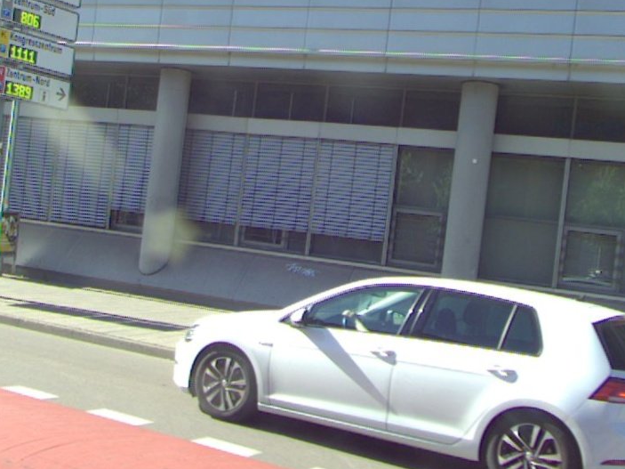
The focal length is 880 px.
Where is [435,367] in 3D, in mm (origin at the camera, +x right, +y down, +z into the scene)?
(900, 950, 6542)

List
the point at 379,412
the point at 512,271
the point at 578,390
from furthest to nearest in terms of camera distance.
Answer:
the point at 512,271 → the point at 379,412 → the point at 578,390

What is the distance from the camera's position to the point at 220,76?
1714 cm

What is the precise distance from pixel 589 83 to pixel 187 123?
7.69 m

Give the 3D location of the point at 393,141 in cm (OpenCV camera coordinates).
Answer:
(145, -162, 1605)

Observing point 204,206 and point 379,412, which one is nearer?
point 379,412

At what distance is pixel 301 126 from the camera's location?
16674 millimetres

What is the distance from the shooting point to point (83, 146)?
60.6ft

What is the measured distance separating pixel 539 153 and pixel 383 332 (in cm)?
919

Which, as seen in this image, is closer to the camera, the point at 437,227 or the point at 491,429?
the point at 491,429

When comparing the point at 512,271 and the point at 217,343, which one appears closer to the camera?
the point at 217,343

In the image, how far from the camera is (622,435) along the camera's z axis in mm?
5953

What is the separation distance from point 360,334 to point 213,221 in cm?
1066

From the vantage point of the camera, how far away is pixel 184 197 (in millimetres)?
17518

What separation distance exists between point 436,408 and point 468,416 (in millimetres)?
246

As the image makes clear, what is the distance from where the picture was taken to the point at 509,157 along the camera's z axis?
15.5 meters

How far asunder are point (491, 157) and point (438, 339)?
9.13 m

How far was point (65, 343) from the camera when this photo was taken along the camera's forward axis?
35.8ft

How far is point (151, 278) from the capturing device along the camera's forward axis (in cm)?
1692

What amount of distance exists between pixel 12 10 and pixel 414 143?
7.18 metres

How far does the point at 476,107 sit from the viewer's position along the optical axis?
586 inches

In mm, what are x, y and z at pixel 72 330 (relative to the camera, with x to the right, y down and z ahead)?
(-3182, 1223, 11468)

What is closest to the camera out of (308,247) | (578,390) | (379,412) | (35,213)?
(578,390)
